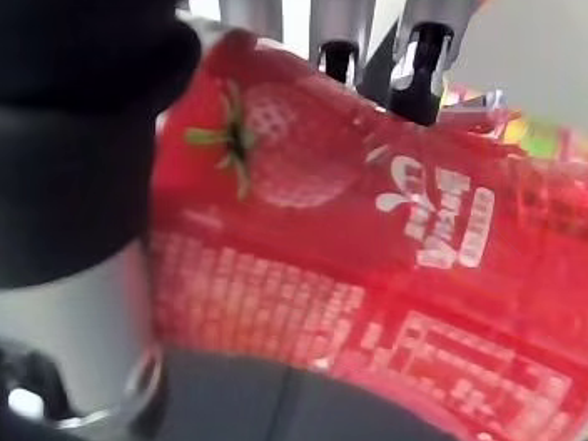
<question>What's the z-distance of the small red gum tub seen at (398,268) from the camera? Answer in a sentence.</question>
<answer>The camera is separated from the small red gum tub seen at (398,268) by 9.4 cm.</answer>
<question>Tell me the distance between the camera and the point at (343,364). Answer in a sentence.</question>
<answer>Measured from the camera, the point at (343,364) is 10.2 cm away.</answer>
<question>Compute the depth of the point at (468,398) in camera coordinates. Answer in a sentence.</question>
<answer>The range from the camera to the point at (468,398) is 10.2 cm.</answer>
